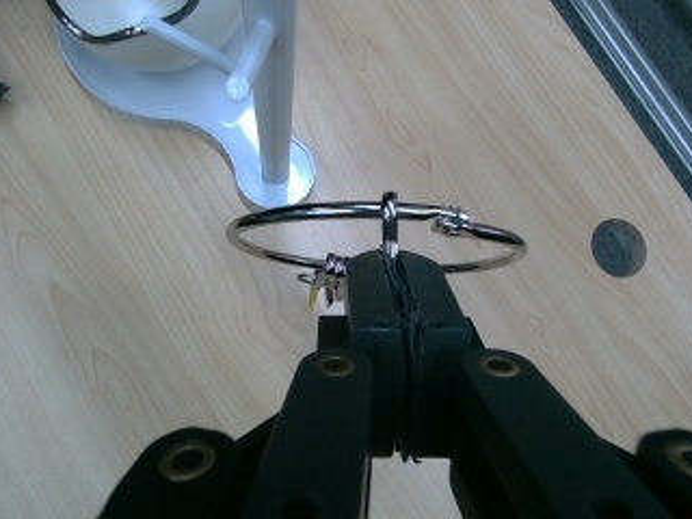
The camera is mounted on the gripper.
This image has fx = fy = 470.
> Camera-to-point (662, 37) range?
About 1171 mm
> Compute the depth of point (433, 478) in camera coordinates.
About 335 mm
> How far is point (546, 139) from me, looking through this camera?
About 390 mm
> Under 300 mm from the camera, point (522, 85)?
No
> What depth would a depth sensor at the camera report for point (535, 96)?
About 396 mm
